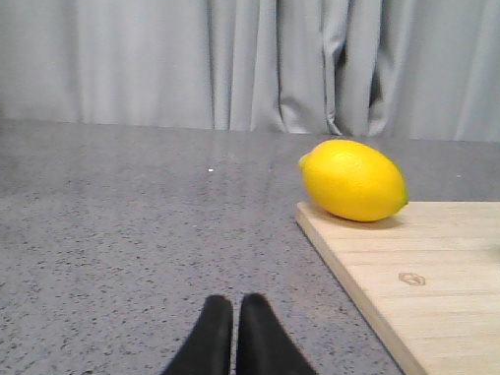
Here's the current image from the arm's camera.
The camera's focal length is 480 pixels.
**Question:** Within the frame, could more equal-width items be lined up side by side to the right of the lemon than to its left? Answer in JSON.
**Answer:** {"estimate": "no"}

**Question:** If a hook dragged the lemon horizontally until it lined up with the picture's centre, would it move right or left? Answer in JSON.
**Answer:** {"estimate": "left"}

